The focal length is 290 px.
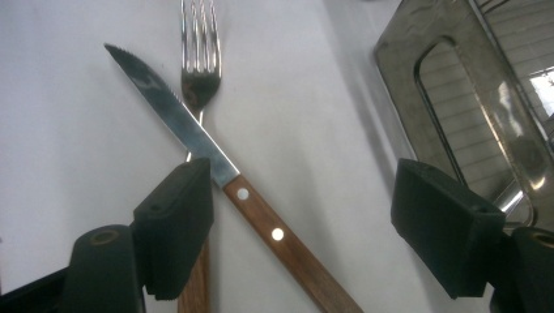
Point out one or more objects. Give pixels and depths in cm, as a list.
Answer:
- fork [199, 72]: 17.4 cm

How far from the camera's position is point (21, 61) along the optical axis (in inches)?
6.74

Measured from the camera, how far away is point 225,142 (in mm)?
167

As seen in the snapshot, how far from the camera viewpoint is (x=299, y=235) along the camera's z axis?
15.8 cm

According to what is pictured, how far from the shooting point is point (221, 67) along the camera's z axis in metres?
0.177

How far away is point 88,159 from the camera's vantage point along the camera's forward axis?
0.162 metres

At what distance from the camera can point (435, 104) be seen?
17.6 cm

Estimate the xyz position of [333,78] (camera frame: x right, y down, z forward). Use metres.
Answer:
(0.036, -0.049, 0.178)

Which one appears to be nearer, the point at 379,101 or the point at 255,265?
the point at 255,265

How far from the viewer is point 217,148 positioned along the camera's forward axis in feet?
0.506

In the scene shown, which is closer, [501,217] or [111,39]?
[501,217]

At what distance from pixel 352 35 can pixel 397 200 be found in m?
0.130

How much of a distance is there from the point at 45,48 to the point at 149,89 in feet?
0.258

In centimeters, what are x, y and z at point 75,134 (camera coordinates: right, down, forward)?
(-11.7, -1.3, 16.4)

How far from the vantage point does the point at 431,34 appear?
0.410ft

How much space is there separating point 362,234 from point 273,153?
68mm

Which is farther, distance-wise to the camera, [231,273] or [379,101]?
[379,101]

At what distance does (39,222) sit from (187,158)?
87 millimetres
